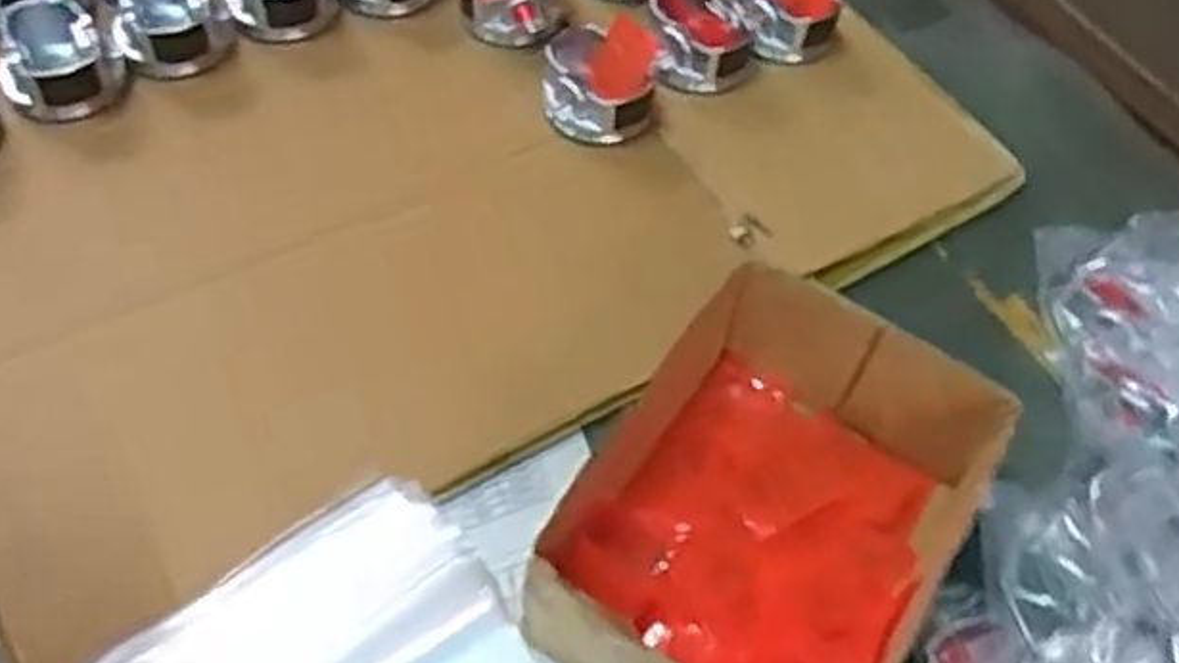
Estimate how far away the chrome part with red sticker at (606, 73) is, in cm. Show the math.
Endpoints: (616, 15), (615, 145)
Real size ≈ 8.2 cm
Size in the image = sqrt((616 - 615)^2 + (145 - 15)^2) = 130 px
Focal length ≈ 1150 px
Distance = focal length * real size / size in the image = 1150 * 8.2 / 130 = 72.5 cm
